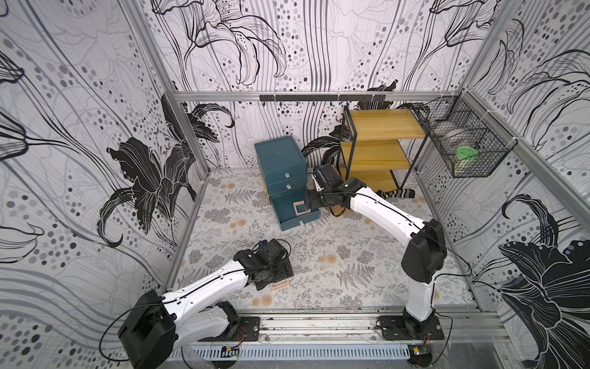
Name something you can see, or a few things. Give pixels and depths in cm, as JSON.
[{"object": "black wire basket", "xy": [470, 137], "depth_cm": 80.4}, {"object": "green lidded cup", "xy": [462, 152], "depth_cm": 80.6}]
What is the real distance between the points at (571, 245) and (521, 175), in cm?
22.8
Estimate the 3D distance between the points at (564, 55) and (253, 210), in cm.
113.0
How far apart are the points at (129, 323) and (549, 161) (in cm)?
108.2
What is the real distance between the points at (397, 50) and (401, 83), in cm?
13.9
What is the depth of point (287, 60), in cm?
85.3
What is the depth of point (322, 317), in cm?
78.3
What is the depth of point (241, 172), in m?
1.24
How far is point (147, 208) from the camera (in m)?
0.82
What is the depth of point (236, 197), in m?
1.12
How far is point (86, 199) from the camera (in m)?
0.58
